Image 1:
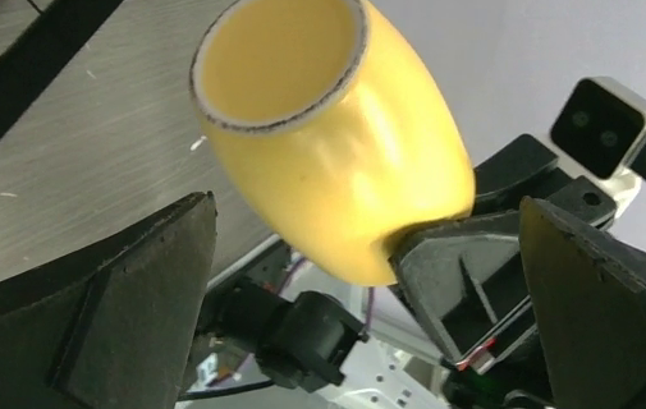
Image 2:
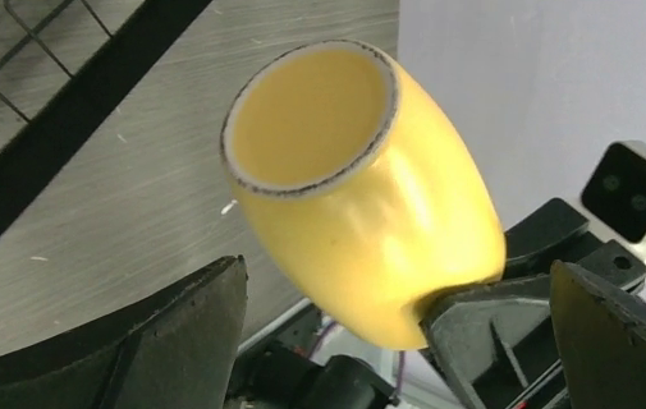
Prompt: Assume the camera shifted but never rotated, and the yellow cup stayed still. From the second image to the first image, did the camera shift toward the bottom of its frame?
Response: Yes

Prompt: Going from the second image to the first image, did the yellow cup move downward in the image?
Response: No

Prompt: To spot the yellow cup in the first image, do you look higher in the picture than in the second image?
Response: Yes

